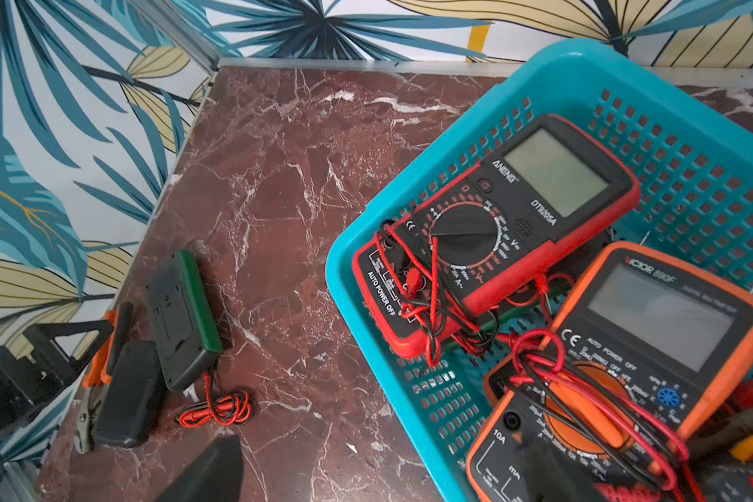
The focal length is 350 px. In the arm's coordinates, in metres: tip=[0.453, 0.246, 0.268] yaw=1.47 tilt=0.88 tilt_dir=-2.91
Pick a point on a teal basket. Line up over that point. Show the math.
Teal basket: at (435, 476)
Going straight down, the gripper lands at: (476, 416)
Error right in the image: about -0.019 m
Error up in the image: about -0.031 m
Image right, in the arm's axes = (cos(yaw), sin(yaw)) = (cos(1.47), sin(1.47)) = (0.101, 0.995)
Image up, in the arm's axes = (-sin(yaw), cos(yaw)) = (-0.995, 0.101)
Move = error right * image right + error up * image up = -0.019 * (0.101, 0.995) + (-0.031) * (-0.995, 0.101) = (0.029, -0.022) m
Target = tip + move = (0.453, 0.246) + (0.029, -0.022) = (0.482, 0.224) m
Length of the move = sqrt(0.029^2 + (-0.022)^2) = 0.036 m
Lined up to begin with (within 0.02 m)? 0.036 >= 0.02, so no
